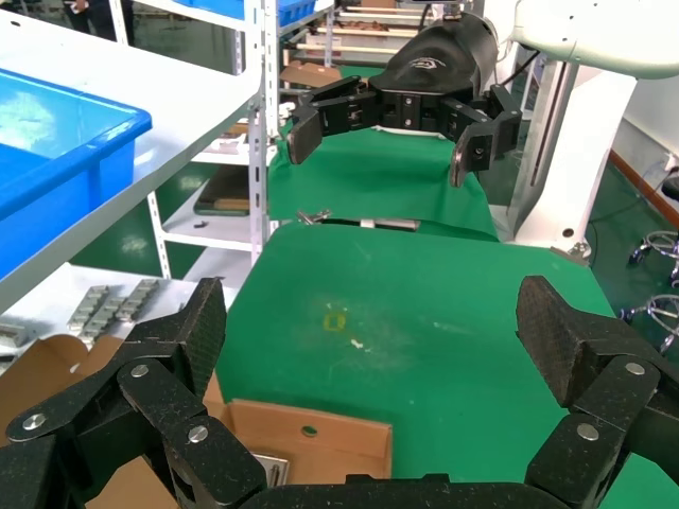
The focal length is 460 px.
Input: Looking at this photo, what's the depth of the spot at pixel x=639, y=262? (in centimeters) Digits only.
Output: 232.2
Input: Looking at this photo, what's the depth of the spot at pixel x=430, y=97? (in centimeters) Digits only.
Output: 31.6
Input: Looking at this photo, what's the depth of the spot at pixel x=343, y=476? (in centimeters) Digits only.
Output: 47.6
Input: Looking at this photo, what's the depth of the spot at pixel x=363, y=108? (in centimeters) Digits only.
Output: 33.0
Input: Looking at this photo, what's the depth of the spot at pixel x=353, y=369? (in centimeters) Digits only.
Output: 60.6
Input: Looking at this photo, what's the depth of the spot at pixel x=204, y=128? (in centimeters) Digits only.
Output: 55.0
